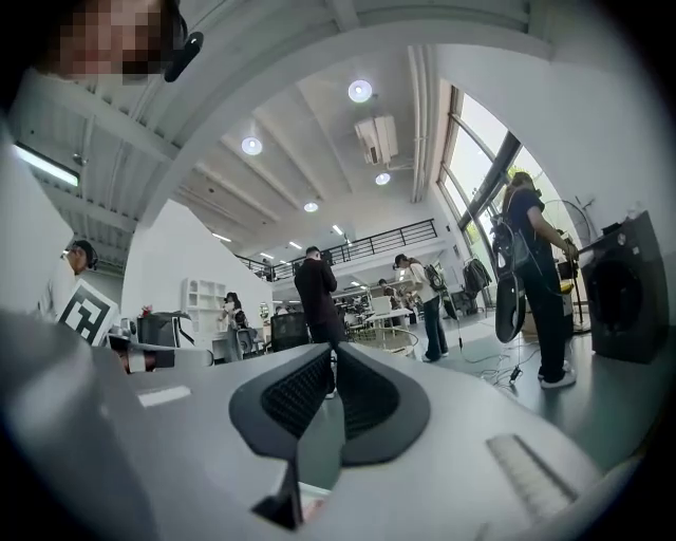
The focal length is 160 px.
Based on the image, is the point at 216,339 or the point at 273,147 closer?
the point at 216,339

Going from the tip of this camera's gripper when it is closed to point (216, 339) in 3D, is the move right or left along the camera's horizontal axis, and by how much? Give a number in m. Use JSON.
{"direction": "left", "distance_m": 2.392}

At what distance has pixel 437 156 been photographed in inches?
139.01

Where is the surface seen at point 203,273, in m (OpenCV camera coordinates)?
(-2.915, 0.222, 2.974)

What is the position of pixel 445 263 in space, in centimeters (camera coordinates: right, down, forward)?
(398.2, 1.4, 504.1)

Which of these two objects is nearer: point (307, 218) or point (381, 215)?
point (381, 215)

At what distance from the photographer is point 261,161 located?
15.317 ft

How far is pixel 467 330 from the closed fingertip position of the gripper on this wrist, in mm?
3552

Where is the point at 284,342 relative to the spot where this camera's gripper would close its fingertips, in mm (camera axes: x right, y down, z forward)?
(-605, 936, 1706)

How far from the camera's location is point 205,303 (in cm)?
281.2

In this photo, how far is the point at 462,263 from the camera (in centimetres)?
384.2

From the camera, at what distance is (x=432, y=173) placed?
414.5cm

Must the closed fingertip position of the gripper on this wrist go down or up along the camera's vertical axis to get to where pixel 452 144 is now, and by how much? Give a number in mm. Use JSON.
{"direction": "up", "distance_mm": 3081}

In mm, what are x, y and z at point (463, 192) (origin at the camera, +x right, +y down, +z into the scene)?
(3394, -1852, 3317)

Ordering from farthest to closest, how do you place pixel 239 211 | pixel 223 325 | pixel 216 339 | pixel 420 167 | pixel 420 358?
pixel 239 211
pixel 420 167
pixel 223 325
pixel 216 339
pixel 420 358

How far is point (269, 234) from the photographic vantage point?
26.266 feet

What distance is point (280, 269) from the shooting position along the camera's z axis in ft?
26.292

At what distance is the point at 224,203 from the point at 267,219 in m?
2.172

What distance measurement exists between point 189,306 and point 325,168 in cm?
585.6

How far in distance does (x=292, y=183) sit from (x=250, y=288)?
4303mm

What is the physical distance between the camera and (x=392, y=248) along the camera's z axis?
18.410ft

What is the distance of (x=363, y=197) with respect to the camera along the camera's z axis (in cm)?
656.2

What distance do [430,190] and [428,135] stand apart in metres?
1.968

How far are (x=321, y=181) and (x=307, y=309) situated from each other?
5.726m

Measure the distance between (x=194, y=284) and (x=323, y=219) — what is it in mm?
5705

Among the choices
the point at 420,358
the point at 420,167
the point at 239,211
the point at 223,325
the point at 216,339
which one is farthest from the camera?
the point at 239,211
